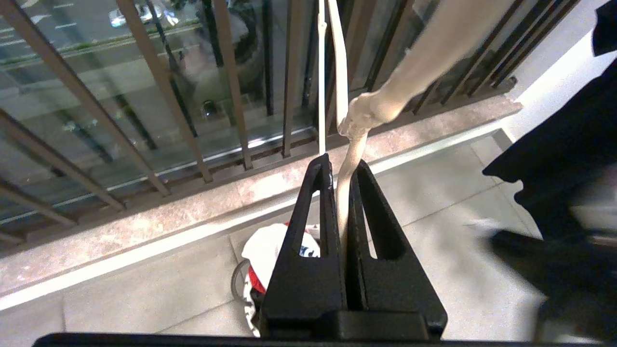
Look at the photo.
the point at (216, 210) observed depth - 0.995 meters
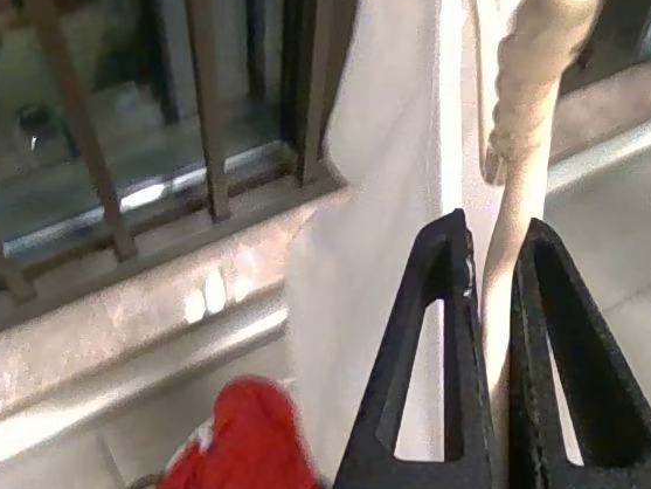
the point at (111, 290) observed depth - 1.041 meters
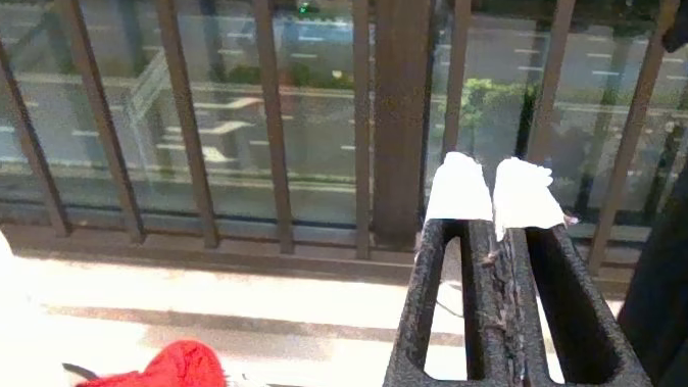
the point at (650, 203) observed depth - 1.007 meters
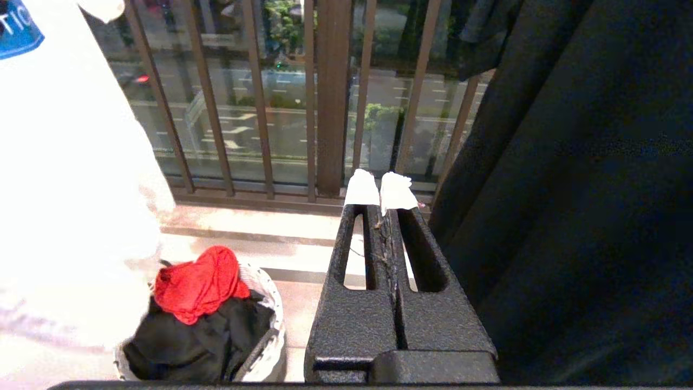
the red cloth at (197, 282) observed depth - 0.842 meters
